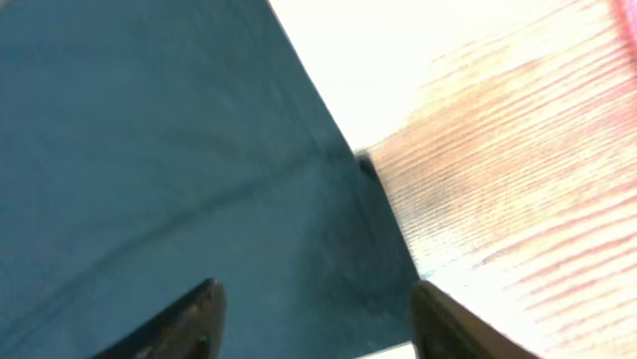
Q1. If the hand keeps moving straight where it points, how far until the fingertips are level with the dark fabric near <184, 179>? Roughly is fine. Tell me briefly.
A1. 13 cm.

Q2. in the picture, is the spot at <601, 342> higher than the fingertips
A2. No.

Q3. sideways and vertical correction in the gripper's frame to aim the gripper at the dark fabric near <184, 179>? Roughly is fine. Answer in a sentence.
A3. The gripper should go 9 cm left and 2 cm down.

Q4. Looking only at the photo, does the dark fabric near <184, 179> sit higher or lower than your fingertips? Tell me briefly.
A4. The dark fabric near <184, 179> is higher in the photo.

